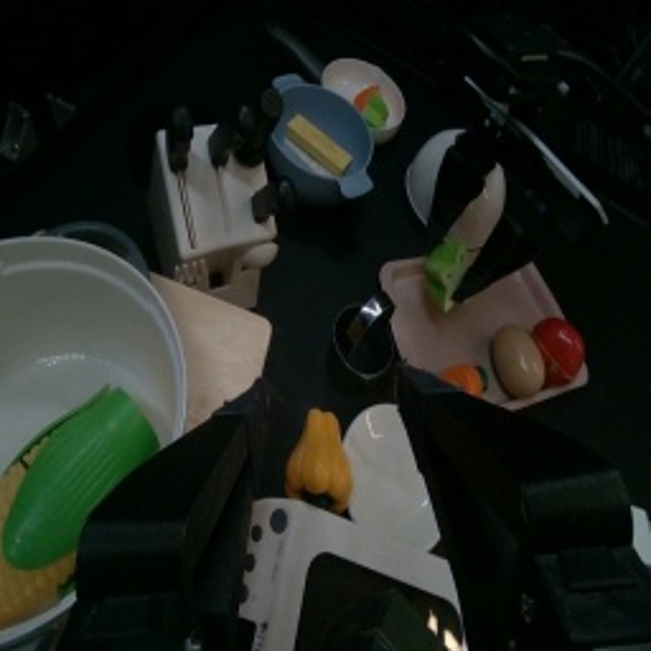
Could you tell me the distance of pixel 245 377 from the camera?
0.300 metres

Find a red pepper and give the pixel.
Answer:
[560, 349]

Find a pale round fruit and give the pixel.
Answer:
[520,364]

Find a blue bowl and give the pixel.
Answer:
(326,141)

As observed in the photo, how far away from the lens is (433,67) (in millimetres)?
694
